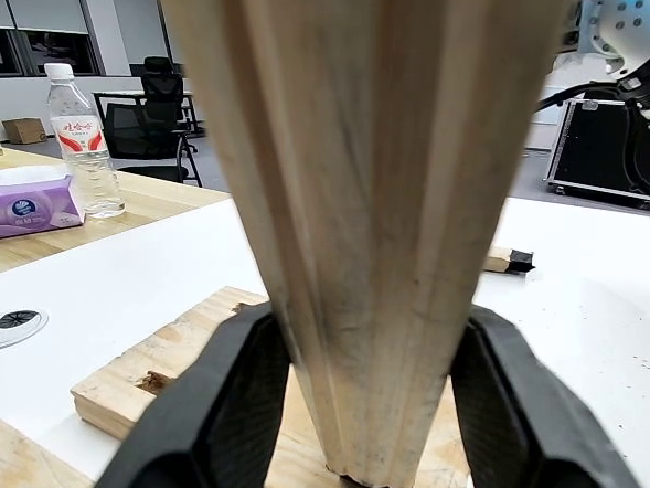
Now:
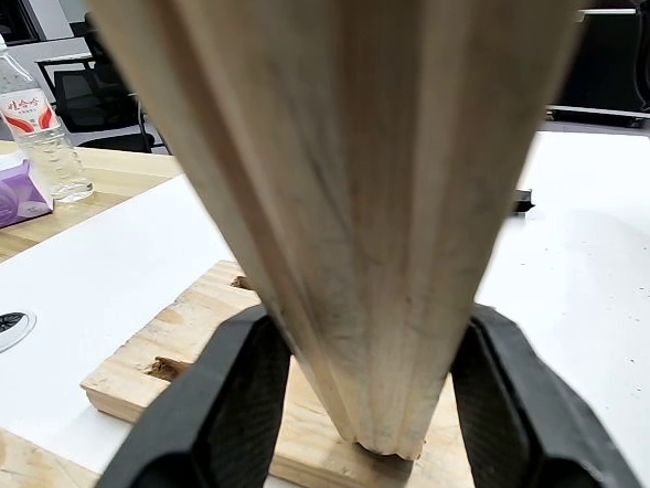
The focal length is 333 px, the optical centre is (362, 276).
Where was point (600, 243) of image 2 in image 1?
[597, 310]
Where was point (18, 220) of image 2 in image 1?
[49, 228]
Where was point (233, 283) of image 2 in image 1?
[234, 308]
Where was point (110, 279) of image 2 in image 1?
[124, 291]
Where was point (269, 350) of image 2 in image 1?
on the gripper
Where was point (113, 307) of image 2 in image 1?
[121, 317]
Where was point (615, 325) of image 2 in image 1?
[606, 389]
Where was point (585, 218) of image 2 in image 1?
[583, 284]
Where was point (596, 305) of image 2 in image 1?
[588, 368]
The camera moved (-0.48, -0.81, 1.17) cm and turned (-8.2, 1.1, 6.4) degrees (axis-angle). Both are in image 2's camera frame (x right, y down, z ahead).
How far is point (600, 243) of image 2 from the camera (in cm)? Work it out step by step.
In image 1: (597, 310)
Lens distortion: small
With the camera's turn undone = (597, 310) rotated by (8.2, -1.1, -6.4) degrees = (587, 236)
Parallax in x = 587 - 600 = -13 px
Pixels from centre = 587 - 362 = 225 px
Depth = (focal length · move right - pixels from centre · move ahead) / parallax = (333 · (-0.48) - 225 · 1.17) / (-13) = (-159.84 - 263.25) / (-13) = -423.09 / (-13) = 32.5 cm
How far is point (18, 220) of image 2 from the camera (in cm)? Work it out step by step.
In image 1: (49, 228)
Lens distortion: small
With the camera's turn undone = (49, 228) rotated by (8.2, -1.1, -6.4) degrees = (23, 214)
Parallax in y = 214 - 220 = -6 px, too small to triangulate
Depth ≈ 42.2 cm
